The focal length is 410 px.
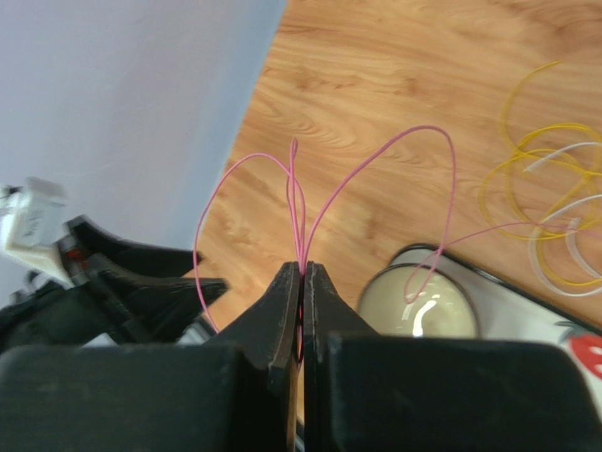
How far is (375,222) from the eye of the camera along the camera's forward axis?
514 mm

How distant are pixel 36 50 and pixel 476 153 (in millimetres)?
558

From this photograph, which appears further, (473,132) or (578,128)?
(473,132)

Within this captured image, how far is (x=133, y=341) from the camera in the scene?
0.30 metres

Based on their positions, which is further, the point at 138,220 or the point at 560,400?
the point at 138,220

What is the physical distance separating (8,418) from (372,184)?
0.51 metres

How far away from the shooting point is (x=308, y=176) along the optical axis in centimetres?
59.4

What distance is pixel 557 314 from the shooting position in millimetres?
365

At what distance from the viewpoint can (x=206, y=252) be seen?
733 mm

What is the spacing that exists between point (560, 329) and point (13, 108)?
684 mm

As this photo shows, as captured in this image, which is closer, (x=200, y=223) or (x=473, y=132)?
(x=473, y=132)

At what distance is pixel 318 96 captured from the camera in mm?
596

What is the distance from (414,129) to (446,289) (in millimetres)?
200

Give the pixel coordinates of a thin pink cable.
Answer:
(373, 157)

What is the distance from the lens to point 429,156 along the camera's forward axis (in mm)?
476

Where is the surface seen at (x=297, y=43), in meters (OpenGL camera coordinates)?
(-0.005, 0.289, -0.637)

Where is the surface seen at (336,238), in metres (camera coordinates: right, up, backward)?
(0.048, -0.017, -0.551)

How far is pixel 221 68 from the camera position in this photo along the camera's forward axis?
0.69 m
